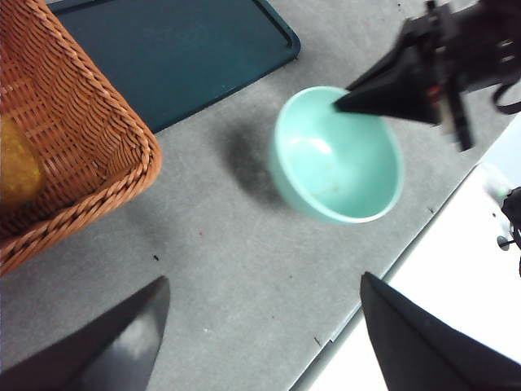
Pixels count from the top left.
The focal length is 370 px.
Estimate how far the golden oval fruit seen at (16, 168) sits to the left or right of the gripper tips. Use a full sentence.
With respect to the gripper tips, the lateral displacement of the golden oval fruit seen at (16, 168) is 166 mm left.
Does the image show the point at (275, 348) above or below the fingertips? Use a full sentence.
In the image, the point at (275, 348) is below the fingertips.
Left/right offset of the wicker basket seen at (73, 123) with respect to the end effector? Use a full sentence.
The side offset from the fingertips to the wicker basket seen at (73, 123) works out to 160 mm left.
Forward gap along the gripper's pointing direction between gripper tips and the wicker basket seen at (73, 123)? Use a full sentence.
For the fingertips to be even with the wicker basket seen at (73, 123), the arm must advance 202 mm.
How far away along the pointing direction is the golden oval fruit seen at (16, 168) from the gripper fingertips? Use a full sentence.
Measured along the approach axis, the fingertips are short of the golden oval fruit seen at (16, 168) by 130 mm.
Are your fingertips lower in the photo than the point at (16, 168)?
Yes.
